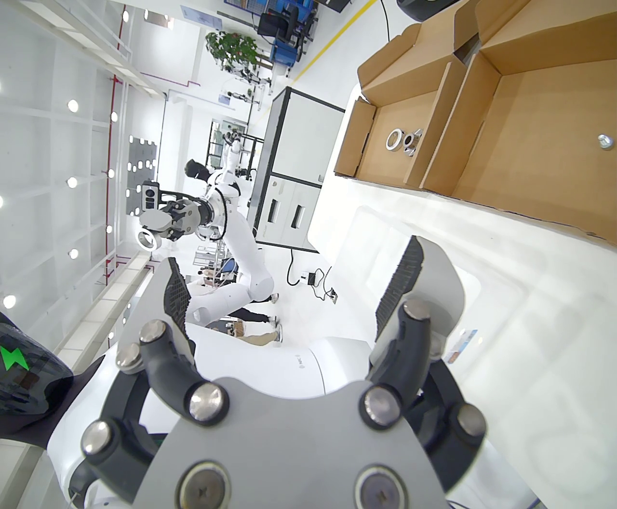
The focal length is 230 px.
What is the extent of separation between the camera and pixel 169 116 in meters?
5.465

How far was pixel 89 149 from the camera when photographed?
444.8 cm

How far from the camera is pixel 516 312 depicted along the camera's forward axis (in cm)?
27.2

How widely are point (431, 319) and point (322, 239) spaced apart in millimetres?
766

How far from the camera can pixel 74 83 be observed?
145.92 inches

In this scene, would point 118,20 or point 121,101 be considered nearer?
point 118,20

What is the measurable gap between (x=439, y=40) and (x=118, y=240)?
23.586 feet

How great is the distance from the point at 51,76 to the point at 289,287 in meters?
4.840

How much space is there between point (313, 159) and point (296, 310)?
227.0 cm

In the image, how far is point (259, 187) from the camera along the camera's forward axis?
3.801 feet

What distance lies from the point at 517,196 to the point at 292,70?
5237mm

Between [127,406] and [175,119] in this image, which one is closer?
[127,406]

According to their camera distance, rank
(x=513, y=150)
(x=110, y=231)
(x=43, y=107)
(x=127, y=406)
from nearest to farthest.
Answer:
1. (x=127, y=406)
2. (x=513, y=150)
3. (x=43, y=107)
4. (x=110, y=231)

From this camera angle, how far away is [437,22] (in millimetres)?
524

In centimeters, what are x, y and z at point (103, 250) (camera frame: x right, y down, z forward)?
(-462.6, 8.0, 554.8)

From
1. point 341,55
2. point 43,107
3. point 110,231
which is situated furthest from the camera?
point 110,231

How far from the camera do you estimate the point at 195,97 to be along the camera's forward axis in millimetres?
5437

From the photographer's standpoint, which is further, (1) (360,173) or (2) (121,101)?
(2) (121,101)

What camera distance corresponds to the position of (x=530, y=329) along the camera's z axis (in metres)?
0.255

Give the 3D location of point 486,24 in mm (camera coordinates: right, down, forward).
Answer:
(276, -319, 286)

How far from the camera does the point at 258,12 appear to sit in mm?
3536

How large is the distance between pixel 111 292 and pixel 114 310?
523mm

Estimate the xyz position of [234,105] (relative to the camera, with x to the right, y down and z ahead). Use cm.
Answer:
(-146.5, -349.4, 559.6)
